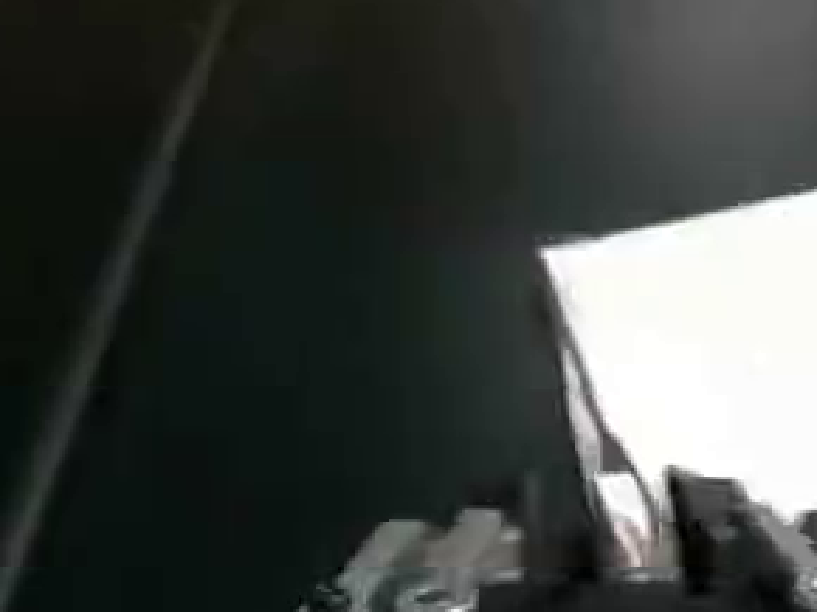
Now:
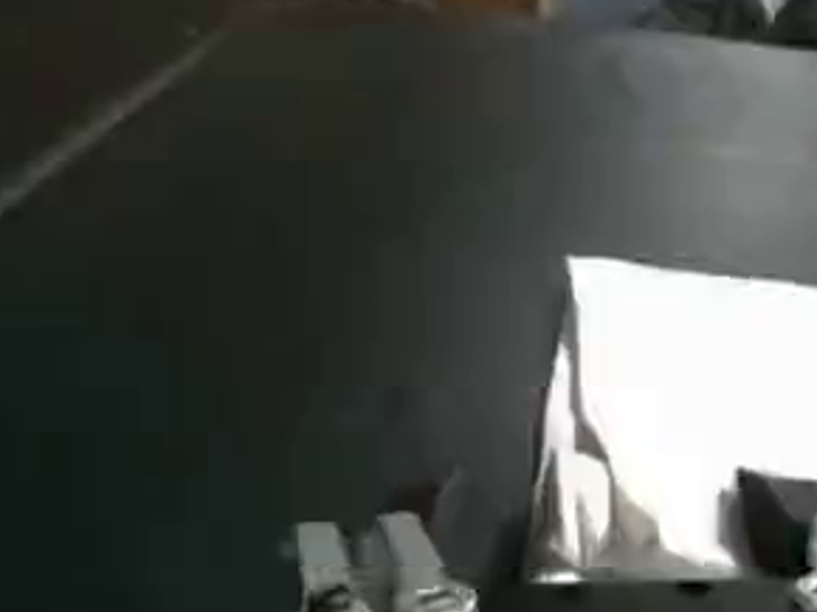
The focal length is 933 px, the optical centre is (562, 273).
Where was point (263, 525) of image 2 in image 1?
[431, 440]
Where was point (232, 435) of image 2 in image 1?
[383, 381]
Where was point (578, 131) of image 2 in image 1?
[558, 21]
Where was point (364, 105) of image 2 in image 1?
[370, 54]
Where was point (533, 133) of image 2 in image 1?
[521, 37]
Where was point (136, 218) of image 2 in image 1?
[235, 225]
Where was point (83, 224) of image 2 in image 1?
[198, 243]
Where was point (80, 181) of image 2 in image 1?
[177, 206]
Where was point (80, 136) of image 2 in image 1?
[156, 163]
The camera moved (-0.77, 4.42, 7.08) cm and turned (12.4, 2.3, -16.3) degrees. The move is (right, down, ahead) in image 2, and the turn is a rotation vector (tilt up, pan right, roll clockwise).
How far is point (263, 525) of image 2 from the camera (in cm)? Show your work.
Same point in image 1: (431, 440)
Lens distortion: small
Without the rotation = (431, 440) rotated by (-12.4, -2.3, 16.3) degrees = (309, 606)
Disparity in y = 606 − 525 = 81 px
Pixels from centre = 606 − 273 = 333 px
Depth = (focal length × move down − pixels from centre × move ahead) ÷ disparity = (933 × 4.42 − 333 × 7.08) ÷ 81 = (4123.86 − 2357.64) ÷ 81 = 1766.22 ÷ 81 = 21.8 cm
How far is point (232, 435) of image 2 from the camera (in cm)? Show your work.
Same point in image 1: (383, 381)
Lens distortion: small
Without the rotation = (383, 381) rotated by (-12.4, -2.3, 16.3) degrees = (281, 529)
Disparity in y = 529 − 435 = 94 px
Pixels from centre = 529 − 273 = 256 px
Depth = (focal length × move down − pixels from centre × move ahead) ÷ disparity = (933 × 4.42 − 256 × 7.08) ÷ 94 = (4123.86 − 1812.48) ÷ 94 = 2311.38 ÷ 94 = 24.6 cm
